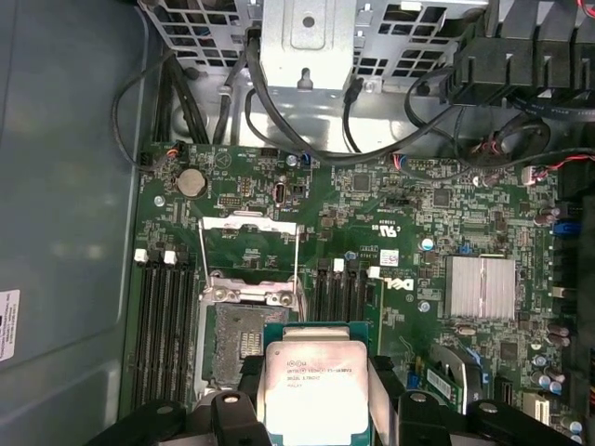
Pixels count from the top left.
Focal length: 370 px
the finned heatsink @ <479, 285> z-depth (centimetres) ... 25.0
point <589, 236> range from camera (centimetres) ... 22.9
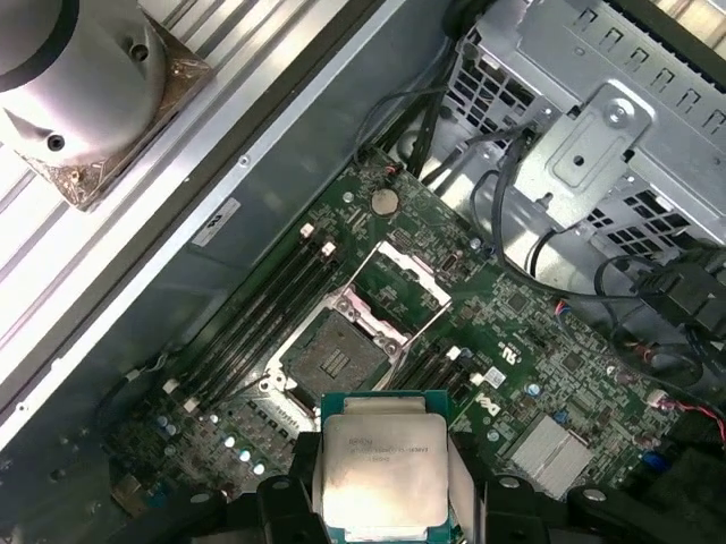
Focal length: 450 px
point <563, 477> z-depth (centimetres) ... 31.2
point <112, 119> range from camera (centimetres) ... 33.4
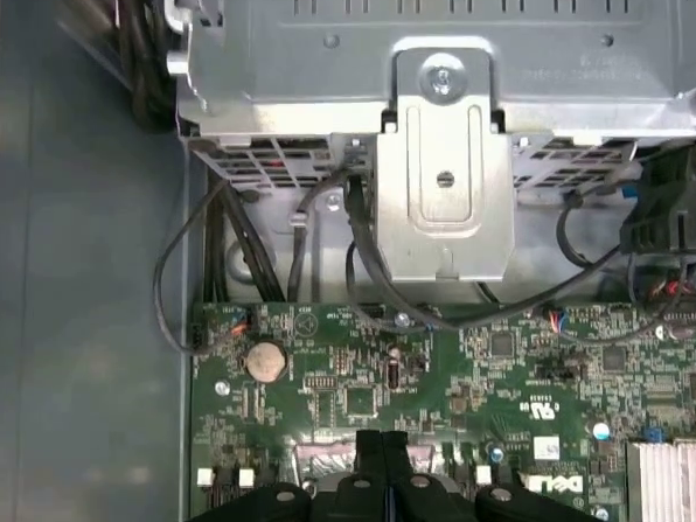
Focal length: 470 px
the coin battery @ <265, 360> z-depth (centimetres) ... 23.6
point <275, 408> range from camera (centimetres) ... 24.0
